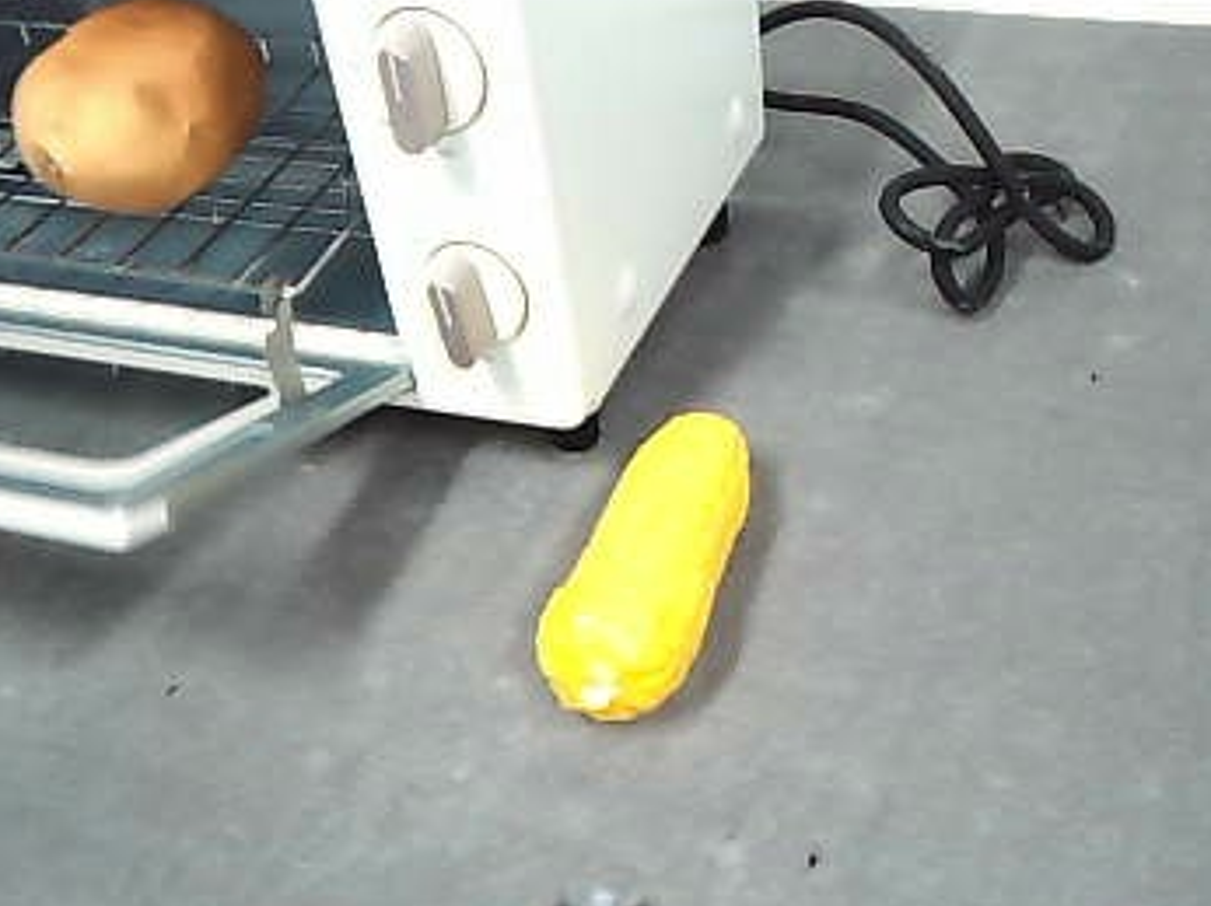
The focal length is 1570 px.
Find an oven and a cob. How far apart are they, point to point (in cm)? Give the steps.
Oven: pixel (547, 15), depth ≈ 45.0 cm
Cob: pixel (649, 568), depth ≈ 46.5 cm
Gap across the image ≈ 16.0 cm
Depth gap = 46.5 - 45.0 = 1.5 cm
Straight-line distance = √(gap across the image² + depth gap²) = √(16.0² + 1.5²) = 16.1 cm
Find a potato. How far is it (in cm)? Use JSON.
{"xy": [138, 103], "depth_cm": 50.0}
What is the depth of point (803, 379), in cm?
58.1
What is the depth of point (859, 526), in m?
0.521
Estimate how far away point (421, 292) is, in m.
0.509
